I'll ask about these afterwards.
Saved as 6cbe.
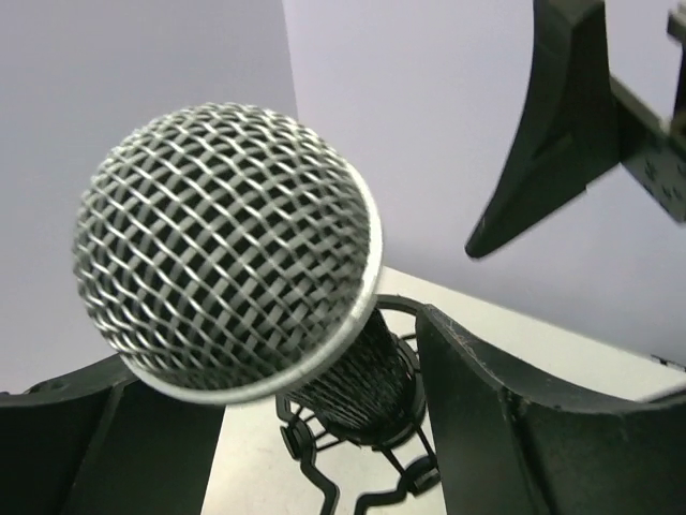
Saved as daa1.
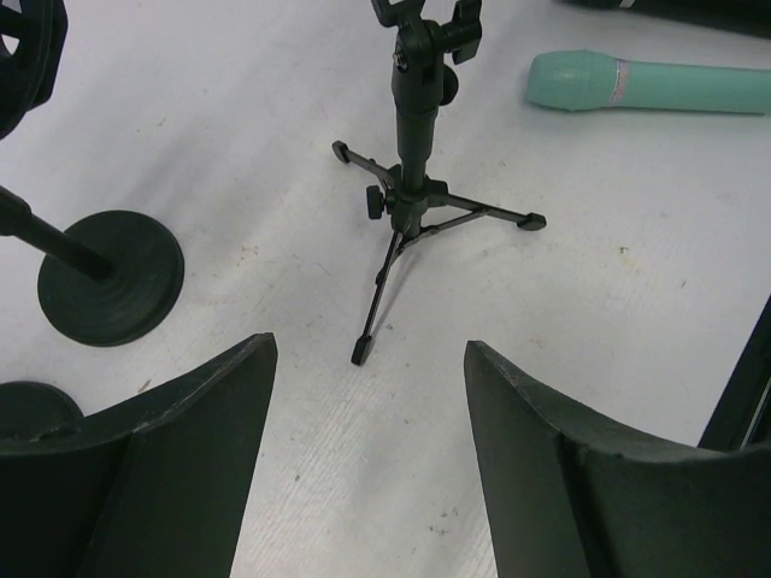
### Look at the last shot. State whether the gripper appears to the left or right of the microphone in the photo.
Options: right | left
left

